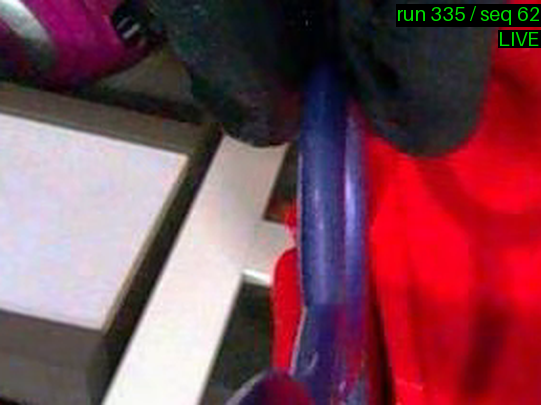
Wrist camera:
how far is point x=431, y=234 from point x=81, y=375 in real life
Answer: approximately 48.5cm
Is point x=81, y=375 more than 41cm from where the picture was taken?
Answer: yep
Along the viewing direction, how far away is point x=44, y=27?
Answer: approximately 86.0cm
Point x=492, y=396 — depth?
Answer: approximately 14.0cm
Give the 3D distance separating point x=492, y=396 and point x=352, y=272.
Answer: approximately 6.6cm
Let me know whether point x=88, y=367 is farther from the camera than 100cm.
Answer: nope
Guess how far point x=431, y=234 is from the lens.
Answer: approximately 13.8cm
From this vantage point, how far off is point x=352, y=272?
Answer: approximately 9.0cm
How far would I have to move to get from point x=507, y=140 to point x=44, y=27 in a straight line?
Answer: approximately 79.8cm
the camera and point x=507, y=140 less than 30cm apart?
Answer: yep
